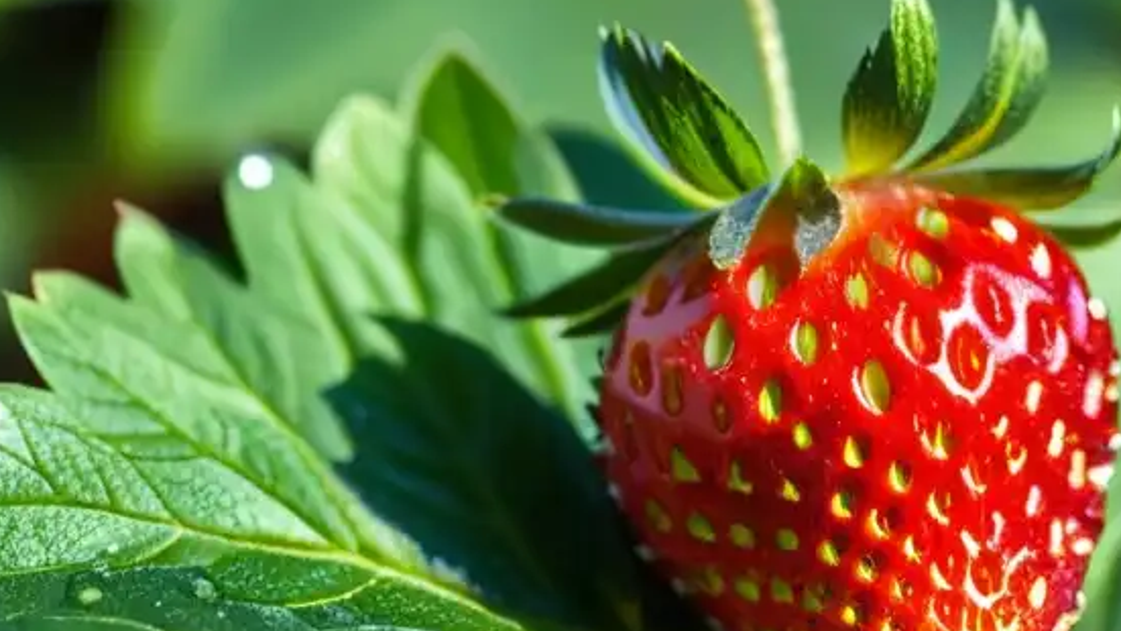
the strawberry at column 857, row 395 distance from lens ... 0.17 m.
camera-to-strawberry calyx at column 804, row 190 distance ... 0.17 m.
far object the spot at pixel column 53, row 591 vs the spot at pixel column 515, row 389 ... The spot at pixel column 515, row 389.
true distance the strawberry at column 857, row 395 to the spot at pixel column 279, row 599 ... 0.03 m.
